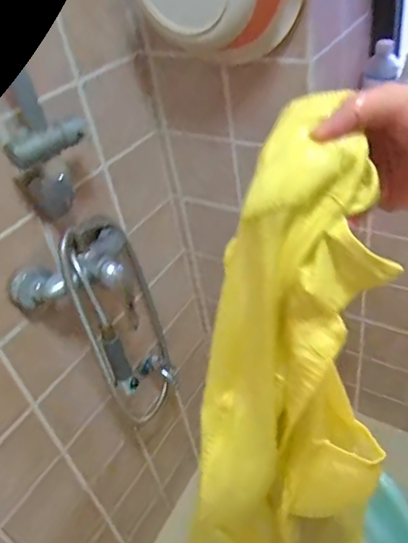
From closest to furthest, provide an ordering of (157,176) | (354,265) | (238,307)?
(354,265), (238,307), (157,176)

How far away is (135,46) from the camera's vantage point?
785 mm

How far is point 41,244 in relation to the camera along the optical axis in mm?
752

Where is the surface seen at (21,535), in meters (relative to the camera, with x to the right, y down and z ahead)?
(-0.324, 0.472, 0.916)

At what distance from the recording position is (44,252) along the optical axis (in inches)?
29.79

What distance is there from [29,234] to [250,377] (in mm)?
496

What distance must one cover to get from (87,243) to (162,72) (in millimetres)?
327

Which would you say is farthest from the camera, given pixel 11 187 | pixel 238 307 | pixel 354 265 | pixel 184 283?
pixel 184 283

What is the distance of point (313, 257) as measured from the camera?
0.272 metres

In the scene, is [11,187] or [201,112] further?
[201,112]

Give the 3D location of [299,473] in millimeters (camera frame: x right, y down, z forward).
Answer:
(80, 165, 392)

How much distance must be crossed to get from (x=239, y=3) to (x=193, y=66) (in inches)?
8.19

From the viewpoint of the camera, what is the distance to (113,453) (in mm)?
1119

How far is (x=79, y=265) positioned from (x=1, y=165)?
17.8 centimetres

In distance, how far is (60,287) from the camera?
0.728 m

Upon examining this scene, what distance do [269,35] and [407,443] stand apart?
1321 mm

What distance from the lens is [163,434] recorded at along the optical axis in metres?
1.225

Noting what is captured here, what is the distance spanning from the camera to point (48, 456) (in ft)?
2.976

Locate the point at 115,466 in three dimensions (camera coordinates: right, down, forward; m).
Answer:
(-0.200, 0.446, 1.140)

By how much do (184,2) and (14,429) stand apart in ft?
2.332

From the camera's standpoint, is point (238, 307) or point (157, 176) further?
point (157, 176)

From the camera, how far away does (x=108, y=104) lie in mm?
787

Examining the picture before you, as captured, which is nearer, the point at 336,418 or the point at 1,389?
the point at 336,418
